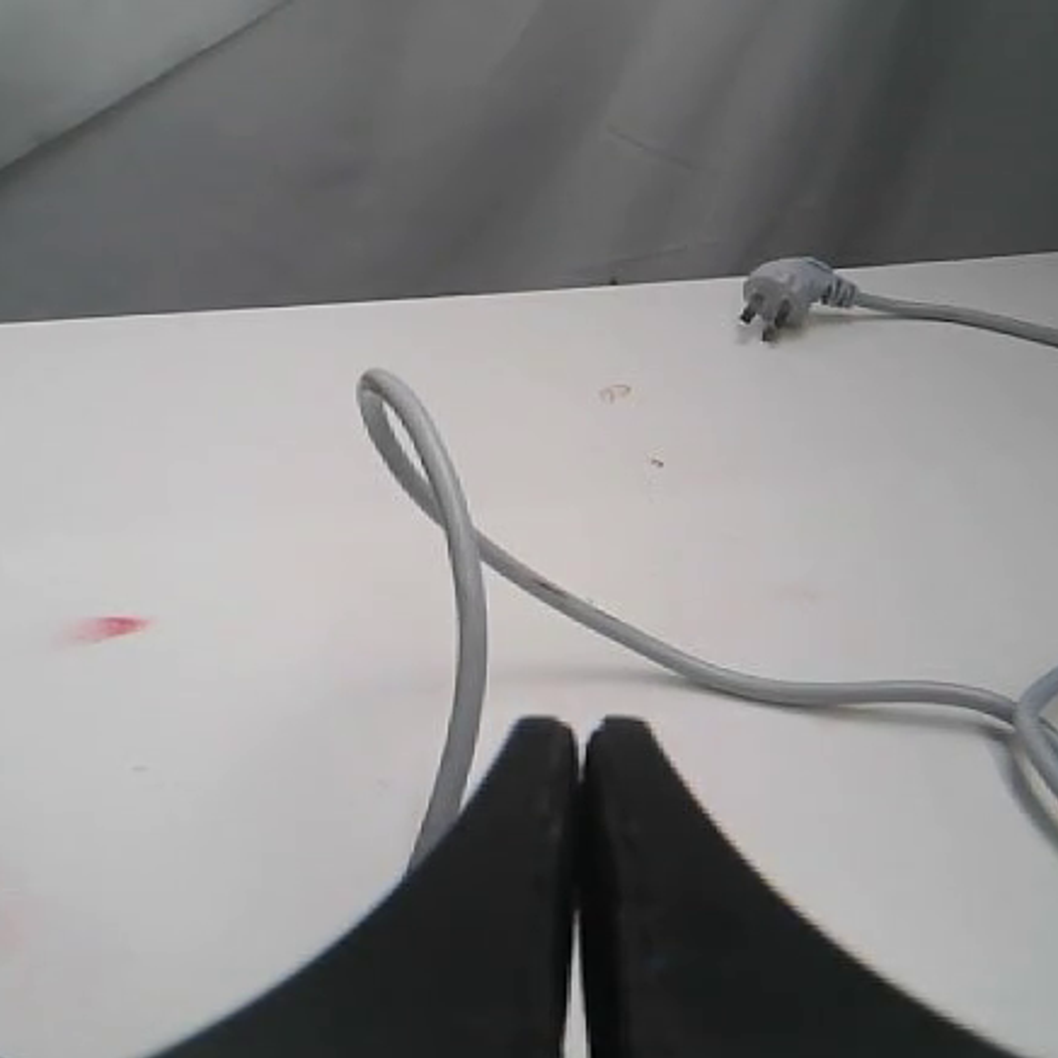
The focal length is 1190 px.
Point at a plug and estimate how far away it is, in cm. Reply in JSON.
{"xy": [785, 296], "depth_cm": 60.5}
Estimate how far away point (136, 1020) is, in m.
0.308
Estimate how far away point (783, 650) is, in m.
0.414
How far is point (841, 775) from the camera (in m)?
0.364
